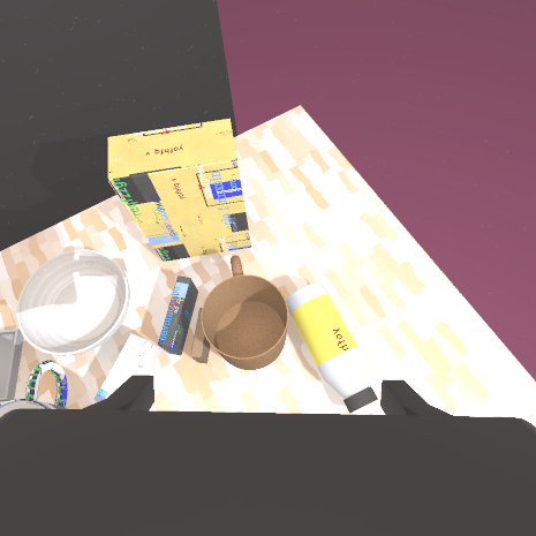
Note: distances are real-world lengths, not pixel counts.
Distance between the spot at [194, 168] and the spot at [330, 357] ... 0.208 metres
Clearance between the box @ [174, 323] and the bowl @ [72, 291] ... 0.048 metres
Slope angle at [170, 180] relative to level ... 90 deg
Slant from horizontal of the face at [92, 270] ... 39 deg
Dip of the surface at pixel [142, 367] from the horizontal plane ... 89 deg
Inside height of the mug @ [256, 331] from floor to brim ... 0.068 metres
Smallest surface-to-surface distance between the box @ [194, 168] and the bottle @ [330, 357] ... 0.086 metres
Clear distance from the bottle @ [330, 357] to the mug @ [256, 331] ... 0.006 metres
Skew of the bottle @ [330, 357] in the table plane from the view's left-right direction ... 65 deg
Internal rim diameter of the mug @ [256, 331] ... 0.077 metres
